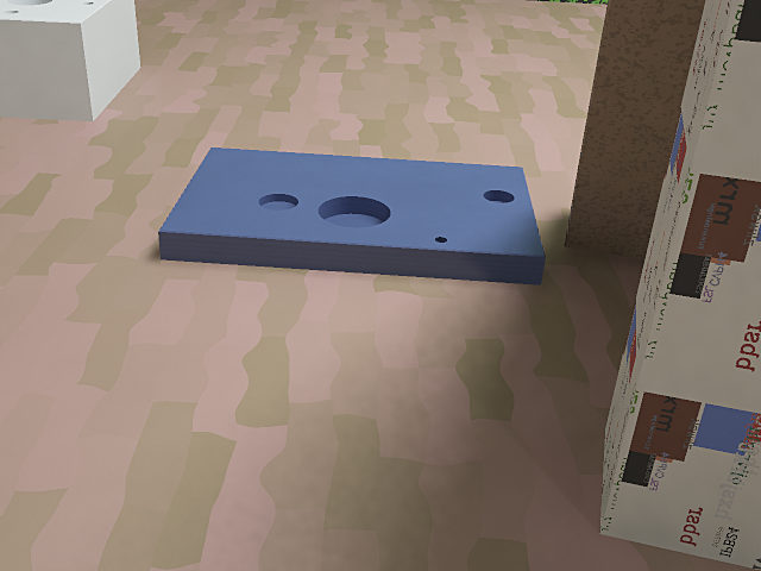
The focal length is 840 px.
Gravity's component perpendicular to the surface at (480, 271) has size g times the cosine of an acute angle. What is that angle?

Around 90 degrees.

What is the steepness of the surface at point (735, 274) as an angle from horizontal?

Around 90 degrees.

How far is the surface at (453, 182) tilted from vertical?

Around 90 degrees.

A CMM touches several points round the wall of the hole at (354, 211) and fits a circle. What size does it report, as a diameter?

Around 0.03 m.

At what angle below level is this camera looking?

Around 30 degrees.

